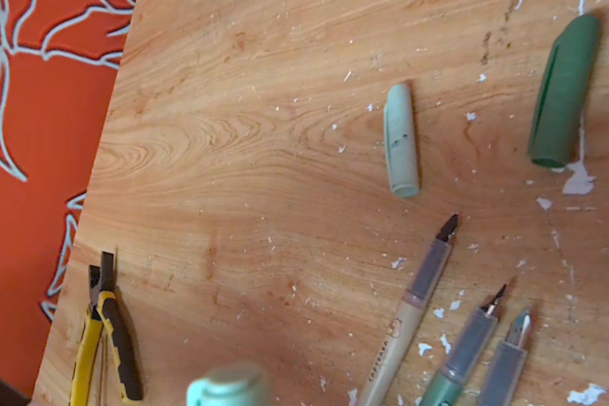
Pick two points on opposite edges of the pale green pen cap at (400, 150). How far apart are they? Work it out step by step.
Real size: about 5.9 cm
Edges: (395, 85), (405, 197)
Size in pixels = sqrt((405 - 395)^2 + (197 - 85)^2) = 112 px
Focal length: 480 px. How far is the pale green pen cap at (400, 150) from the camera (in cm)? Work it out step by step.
Distance from the camera = focal length * real size / size in pixels = 480 * 5.9 / 112 = 25.3 cm
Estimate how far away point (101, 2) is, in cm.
68.9
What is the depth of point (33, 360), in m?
0.657
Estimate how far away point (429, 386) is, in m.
0.209
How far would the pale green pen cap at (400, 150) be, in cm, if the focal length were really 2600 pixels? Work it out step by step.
Distance from the camera = focal length * real size / size in pixels = 2600 * 5.9 / 112 = 137.0 cm
